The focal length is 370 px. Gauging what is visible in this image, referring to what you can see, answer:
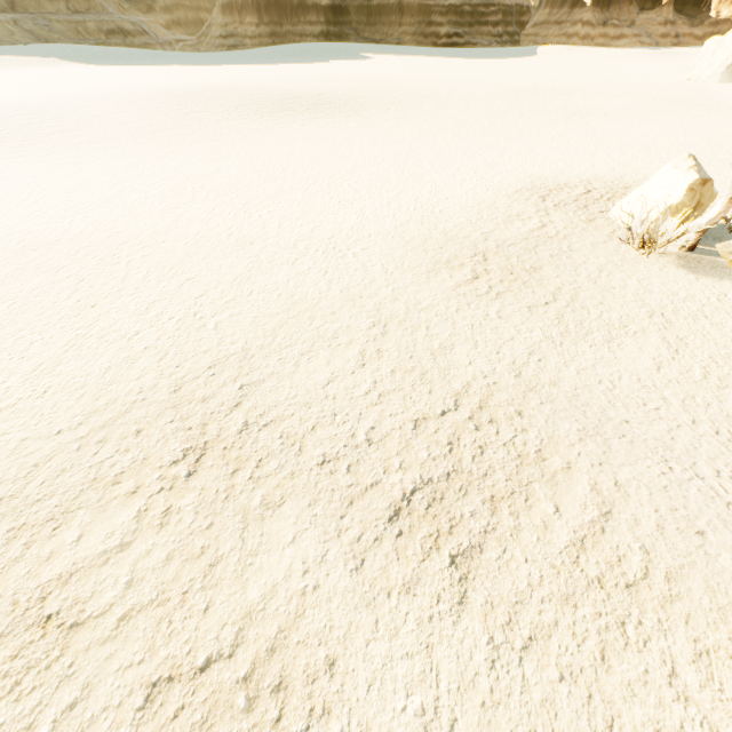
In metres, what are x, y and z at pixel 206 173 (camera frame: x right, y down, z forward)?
(-5.92, -7.15, 13.58)

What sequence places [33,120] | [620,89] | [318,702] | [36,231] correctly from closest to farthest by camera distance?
1. [318,702]
2. [36,231]
3. [33,120]
4. [620,89]

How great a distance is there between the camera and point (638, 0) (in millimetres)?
68875

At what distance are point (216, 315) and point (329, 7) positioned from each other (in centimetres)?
9247

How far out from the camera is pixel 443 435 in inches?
192

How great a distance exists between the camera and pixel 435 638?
129 inches

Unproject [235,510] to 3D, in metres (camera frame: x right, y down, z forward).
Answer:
(-1.48, 1.64, 4.14)

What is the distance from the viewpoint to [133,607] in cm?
345

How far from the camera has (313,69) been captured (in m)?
45.4

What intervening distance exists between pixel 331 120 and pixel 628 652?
80.9ft

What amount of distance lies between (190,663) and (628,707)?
143 inches

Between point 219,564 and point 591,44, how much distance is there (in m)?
96.8

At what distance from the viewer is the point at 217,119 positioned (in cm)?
2133

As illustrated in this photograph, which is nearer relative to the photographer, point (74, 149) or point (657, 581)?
point (657, 581)

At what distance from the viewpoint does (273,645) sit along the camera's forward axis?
10.6ft

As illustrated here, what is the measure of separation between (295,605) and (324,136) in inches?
782

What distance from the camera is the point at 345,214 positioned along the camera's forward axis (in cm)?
1059

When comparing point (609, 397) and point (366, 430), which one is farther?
point (609, 397)

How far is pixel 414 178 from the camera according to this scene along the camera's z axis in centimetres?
1299

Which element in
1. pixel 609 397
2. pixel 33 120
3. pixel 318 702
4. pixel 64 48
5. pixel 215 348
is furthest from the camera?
pixel 64 48

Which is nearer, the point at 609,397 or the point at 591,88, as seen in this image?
the point at 609,397

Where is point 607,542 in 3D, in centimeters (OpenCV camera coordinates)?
(256, 187, 387)

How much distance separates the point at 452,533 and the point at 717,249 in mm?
9551
